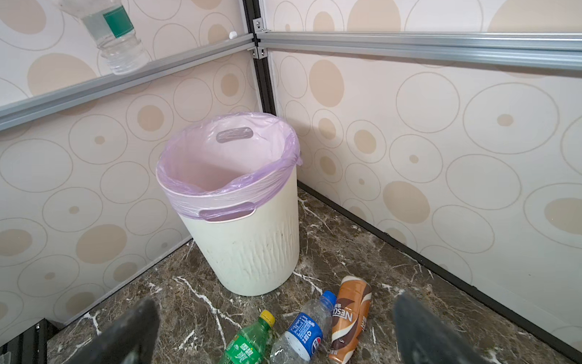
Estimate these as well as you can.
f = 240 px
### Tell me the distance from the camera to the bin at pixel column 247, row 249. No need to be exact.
Approximately 0.44 meters.

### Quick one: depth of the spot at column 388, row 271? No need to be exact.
0.56 meters, roughly.

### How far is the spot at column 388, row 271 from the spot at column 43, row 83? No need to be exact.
roughly 0.77 meters

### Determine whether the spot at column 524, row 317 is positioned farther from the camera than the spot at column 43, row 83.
yes

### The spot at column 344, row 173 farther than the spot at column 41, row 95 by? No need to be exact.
By about 0.27 meters.

